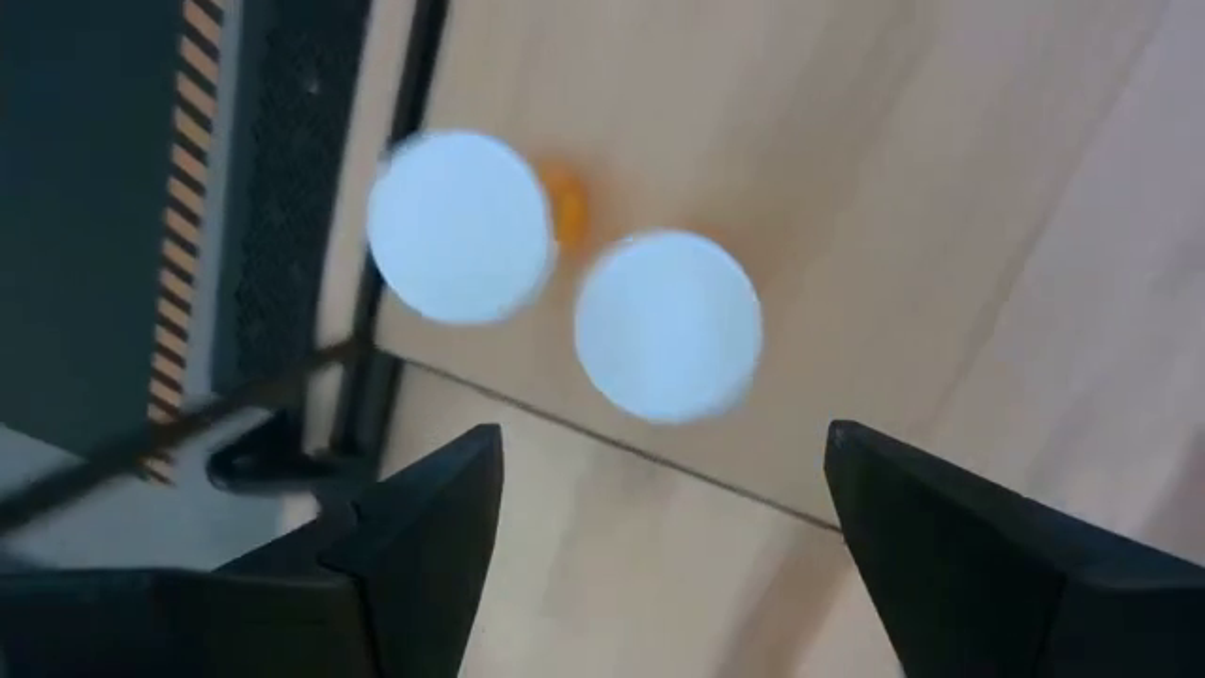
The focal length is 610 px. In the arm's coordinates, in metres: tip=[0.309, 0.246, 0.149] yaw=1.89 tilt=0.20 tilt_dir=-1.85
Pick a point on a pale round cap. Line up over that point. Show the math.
Pale round cap: pixel (667, 319)
Going straight down, the gripper lands at: (677, 386)
Gap right in the image ≈ -0.003 m
Gap up in the image ≈ 0.017 m
Image right, in the arm's axes = (cos(yaw), sin(yaw)) = (cos(1.89), sin(1.89)) = (-0.314, 0.949)
Image up, in the arm's axes = (-sin(yaw), cos(yaw)) = (-0.949, -0.314)
Move = gap right · image right + gap up · image up = -0.003 · (-0.314, 0.949) + 0.017 · (-0.949, -0.314) = (-0.015, -0.008) m
Target = tip + move = (0.309, 0.246) + (-0.015, -0.008) = (0.294, 0.238) m
Length of the move = √((-0.015)² + (-0.008)²) = 0.017 m
Lined up before the move (within 0.02 m)? 0.017 < 0.02, so yes
